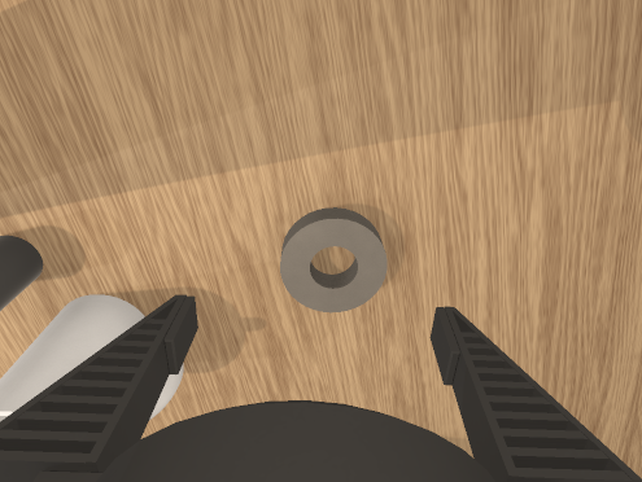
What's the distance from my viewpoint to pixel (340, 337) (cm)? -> 33.9 cm
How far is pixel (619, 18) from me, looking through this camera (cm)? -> 24.4 cm
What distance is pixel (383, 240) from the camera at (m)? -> 0.303 m
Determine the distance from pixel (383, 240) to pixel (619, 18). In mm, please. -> 192 mm
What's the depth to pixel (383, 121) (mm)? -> 267 mm
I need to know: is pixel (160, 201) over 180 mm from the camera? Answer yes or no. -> Yes
